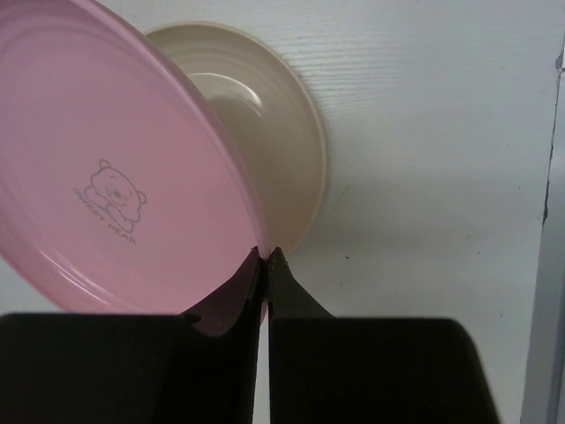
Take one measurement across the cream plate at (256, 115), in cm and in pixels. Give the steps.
Physical span ≈ 16.8 cm
Edges: (204, 23), (316, 214)
Apparent span = sqrt((316 - 204)^2 + (214 - 23)^2) = 221 px
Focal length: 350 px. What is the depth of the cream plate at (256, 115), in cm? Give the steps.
Depth = focal length * physical span / apparent span = 350 * 16.8 / 221 = 26.6 cm
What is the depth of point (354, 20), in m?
0.244
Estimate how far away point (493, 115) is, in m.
0.242
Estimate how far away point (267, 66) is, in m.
0.261
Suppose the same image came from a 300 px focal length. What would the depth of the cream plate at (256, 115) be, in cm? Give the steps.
Depth = focal length * physical span / apparent span = 300 * 16.8 / 221 = 22.8 cm
